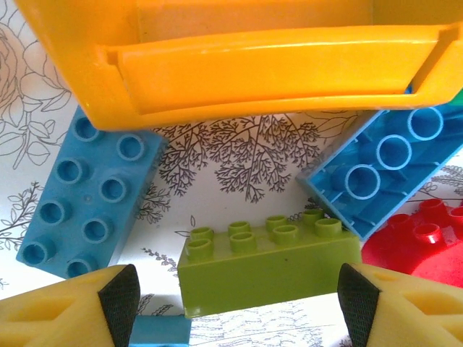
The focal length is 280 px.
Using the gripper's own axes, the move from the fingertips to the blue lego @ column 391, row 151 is 0.060 m to the right, 0.032 m up and 0.034 m forward.
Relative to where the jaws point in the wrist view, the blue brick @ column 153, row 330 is 0.039 m down.
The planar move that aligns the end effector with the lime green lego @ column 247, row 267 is 0.003 m to the right and 0.002 m up.
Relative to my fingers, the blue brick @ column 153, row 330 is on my left.
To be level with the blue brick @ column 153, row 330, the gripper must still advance 0.007 m.
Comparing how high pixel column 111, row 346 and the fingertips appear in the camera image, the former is lower.
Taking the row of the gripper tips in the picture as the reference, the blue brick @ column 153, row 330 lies below it.
